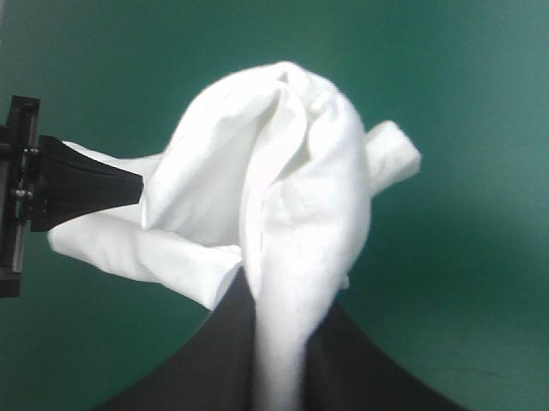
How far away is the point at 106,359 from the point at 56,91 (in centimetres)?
35.9

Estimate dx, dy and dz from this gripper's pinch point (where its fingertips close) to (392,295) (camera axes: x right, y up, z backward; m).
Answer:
(0.080, -0.044, -0.170)

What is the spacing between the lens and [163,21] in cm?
46.7

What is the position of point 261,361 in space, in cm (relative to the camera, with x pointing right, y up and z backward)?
(-0.3, -3.8, -9.1)

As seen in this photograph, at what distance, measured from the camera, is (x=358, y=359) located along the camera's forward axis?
7.5cm

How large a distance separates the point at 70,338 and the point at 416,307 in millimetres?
384

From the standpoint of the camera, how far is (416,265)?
0.285 metres

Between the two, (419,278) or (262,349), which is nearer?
(262,349)

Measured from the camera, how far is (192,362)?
2.87 inches

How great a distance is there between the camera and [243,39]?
0.398m

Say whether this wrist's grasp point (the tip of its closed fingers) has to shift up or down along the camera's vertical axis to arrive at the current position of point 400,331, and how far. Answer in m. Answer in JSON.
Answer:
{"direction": "down", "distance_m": 0.066}

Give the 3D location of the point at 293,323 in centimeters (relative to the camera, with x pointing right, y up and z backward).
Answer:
(0.4, -2.9, -8.9)

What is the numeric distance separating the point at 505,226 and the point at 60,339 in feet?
1.541

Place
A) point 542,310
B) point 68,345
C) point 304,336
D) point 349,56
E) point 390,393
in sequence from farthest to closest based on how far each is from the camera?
point 68,345 > point 349,56 > point 542,310 > point 304,336 > point 390,393

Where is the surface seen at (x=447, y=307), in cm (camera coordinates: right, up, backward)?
(11.1, -7.8, -27.2)

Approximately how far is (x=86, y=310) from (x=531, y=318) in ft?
1.382

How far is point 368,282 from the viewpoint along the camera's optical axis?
302mm

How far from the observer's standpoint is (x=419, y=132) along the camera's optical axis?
0.295 m

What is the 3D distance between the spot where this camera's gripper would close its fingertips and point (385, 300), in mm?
194

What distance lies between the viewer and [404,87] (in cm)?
30.4

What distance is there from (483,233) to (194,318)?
246mm

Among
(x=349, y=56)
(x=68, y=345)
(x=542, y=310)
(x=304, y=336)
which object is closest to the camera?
(x=304, y=336)

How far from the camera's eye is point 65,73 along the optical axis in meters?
0.572

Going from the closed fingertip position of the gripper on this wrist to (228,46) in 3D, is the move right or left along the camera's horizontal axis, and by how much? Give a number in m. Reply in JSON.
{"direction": "left", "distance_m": 0.045}

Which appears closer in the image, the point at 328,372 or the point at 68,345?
the point at 328,372

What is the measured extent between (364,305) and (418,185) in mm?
93
